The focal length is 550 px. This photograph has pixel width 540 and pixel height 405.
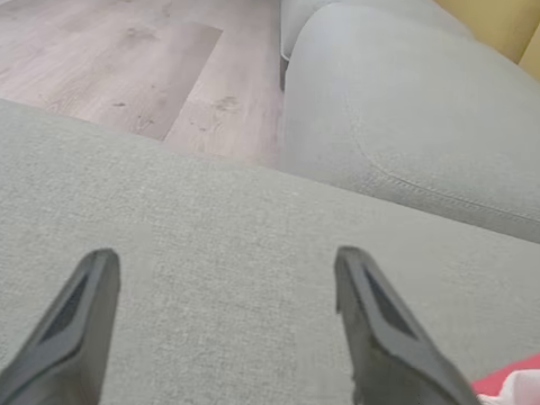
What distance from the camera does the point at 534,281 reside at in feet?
1.352

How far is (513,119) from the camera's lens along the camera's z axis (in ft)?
2.851

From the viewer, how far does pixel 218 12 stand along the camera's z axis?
2.597m

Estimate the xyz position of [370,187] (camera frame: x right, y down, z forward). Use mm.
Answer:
(116, -17, 653)

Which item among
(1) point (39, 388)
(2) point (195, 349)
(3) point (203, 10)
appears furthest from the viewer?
(3) point (203, 10)

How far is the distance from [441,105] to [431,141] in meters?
0.143

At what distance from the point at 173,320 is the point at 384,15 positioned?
131.2cm

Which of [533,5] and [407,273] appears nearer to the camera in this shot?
[407,273]

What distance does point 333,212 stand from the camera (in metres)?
0.427

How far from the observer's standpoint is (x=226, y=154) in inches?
52.48

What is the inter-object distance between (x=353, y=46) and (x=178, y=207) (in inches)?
33.11

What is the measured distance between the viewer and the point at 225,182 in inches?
16.45

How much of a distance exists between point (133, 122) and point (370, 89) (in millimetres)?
684

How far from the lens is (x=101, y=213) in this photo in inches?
12.99

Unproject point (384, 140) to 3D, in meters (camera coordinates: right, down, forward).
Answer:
(0.143, -0.078, 0.710)

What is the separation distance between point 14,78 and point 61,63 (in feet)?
0.647

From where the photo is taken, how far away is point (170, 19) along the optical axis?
224.6 cm

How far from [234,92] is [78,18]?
0.679 meters

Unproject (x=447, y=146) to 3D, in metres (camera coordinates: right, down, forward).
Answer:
(0.220, -0.069, 0.710)

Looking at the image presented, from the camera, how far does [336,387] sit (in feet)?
0.856

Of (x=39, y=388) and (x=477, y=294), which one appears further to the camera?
(x=477, y=294)

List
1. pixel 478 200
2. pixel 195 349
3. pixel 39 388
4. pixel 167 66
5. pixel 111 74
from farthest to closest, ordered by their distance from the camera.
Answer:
pixel 167 66, pixel 111 74, pixel 478 200, pixel 195 349, pixel 39 388

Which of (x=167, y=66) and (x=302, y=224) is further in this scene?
(x=167, y=66)
